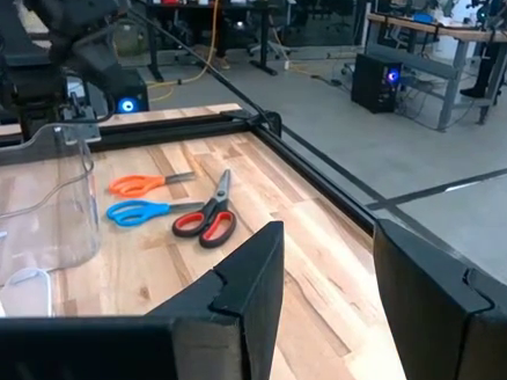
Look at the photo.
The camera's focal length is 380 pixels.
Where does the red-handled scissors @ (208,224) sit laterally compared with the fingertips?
left 128 millimetres
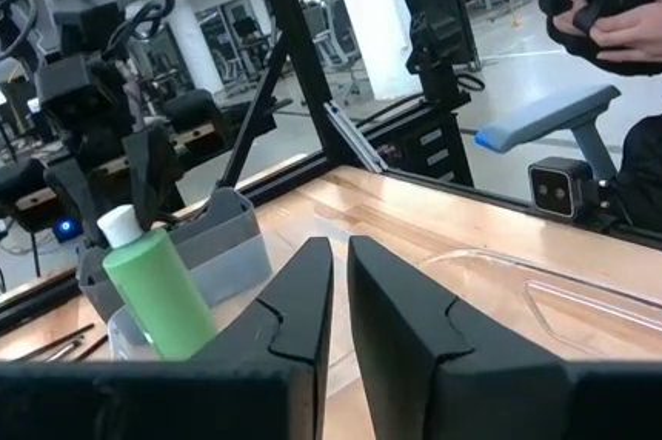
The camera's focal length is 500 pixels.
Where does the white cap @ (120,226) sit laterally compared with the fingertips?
left 132 millimetres
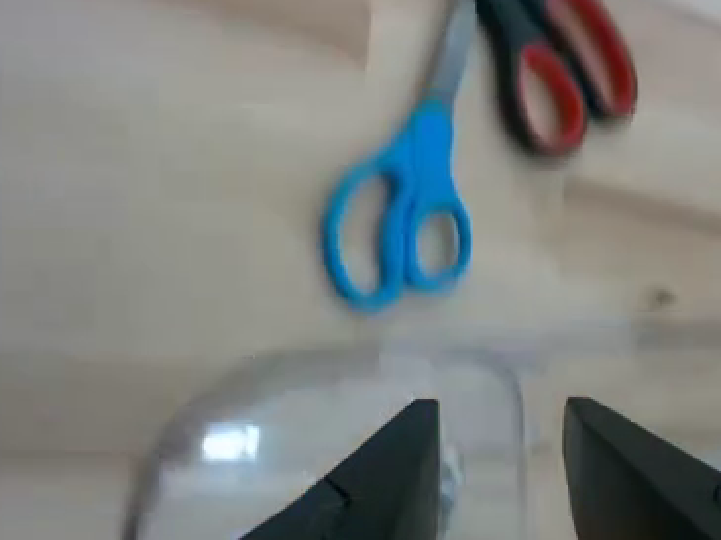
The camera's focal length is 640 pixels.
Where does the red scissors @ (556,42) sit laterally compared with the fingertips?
right 35 millimetres
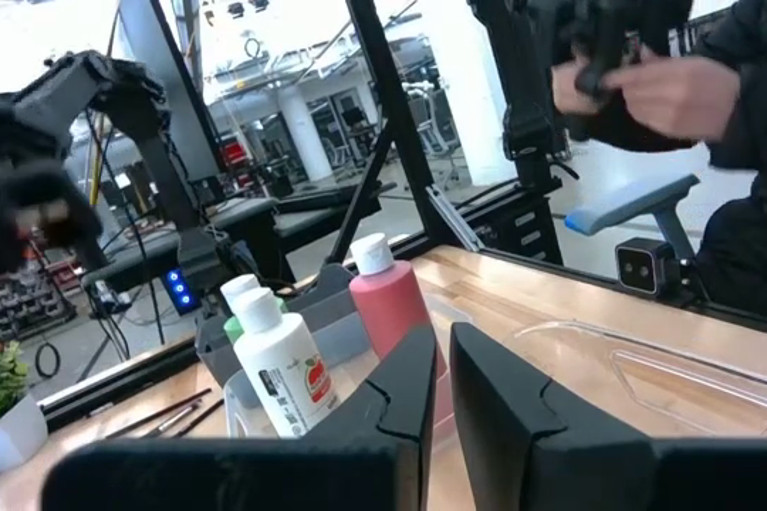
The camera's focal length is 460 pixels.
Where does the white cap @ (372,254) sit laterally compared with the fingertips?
left 32 millimetres
